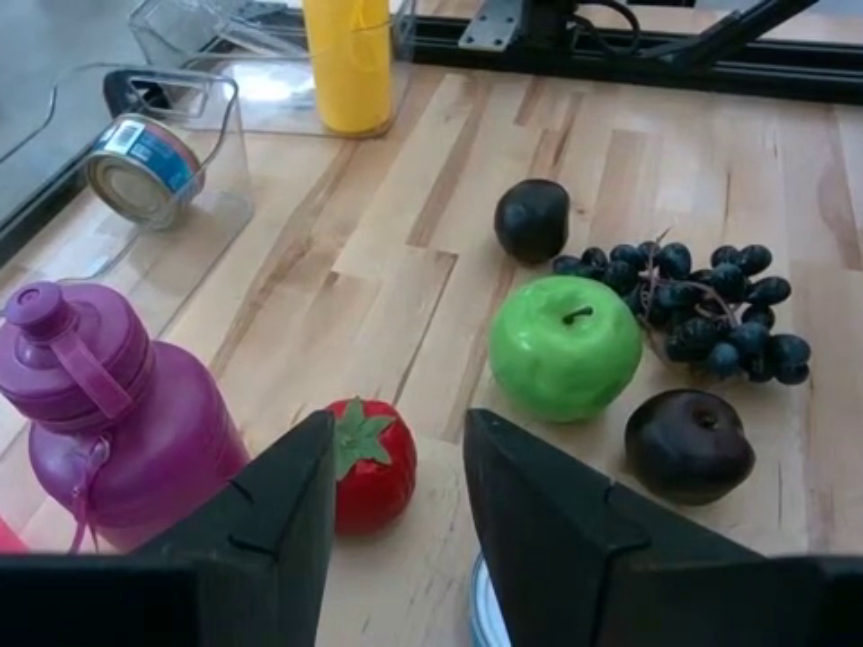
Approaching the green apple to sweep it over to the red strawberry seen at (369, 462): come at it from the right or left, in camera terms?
right
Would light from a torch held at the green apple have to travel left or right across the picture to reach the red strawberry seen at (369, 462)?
left
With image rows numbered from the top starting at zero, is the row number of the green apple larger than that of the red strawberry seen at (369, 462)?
no
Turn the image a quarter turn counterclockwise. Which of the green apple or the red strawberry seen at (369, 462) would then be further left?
the green apple
